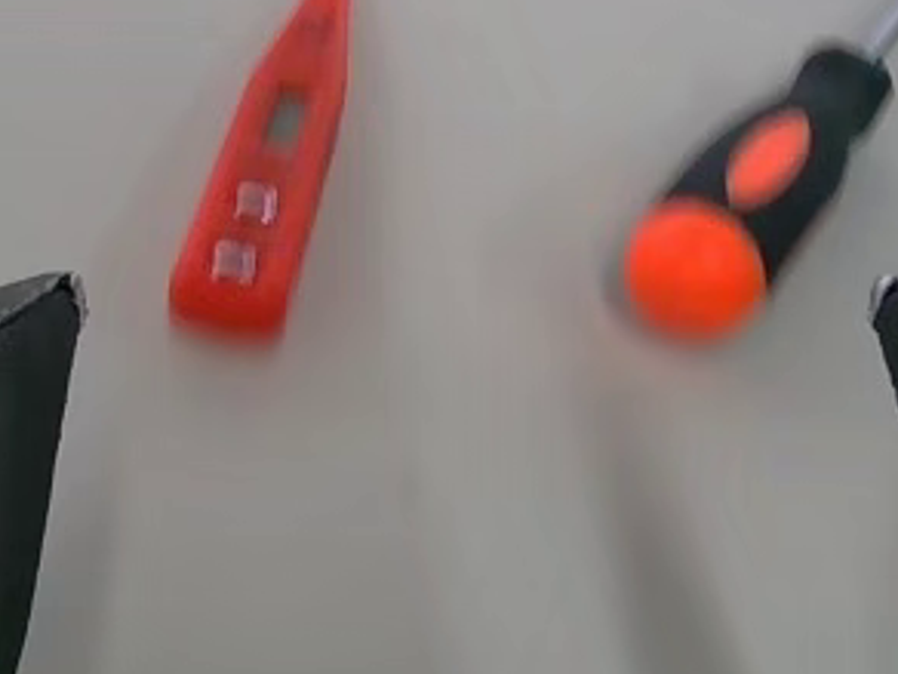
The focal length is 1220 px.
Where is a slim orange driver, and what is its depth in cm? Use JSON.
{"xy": [238, 269], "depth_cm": 17.6}
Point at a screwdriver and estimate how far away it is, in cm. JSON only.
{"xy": [715, 238], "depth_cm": 18.5}
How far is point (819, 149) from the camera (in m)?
0.202
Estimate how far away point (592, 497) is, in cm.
16.6
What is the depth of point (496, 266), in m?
0.195
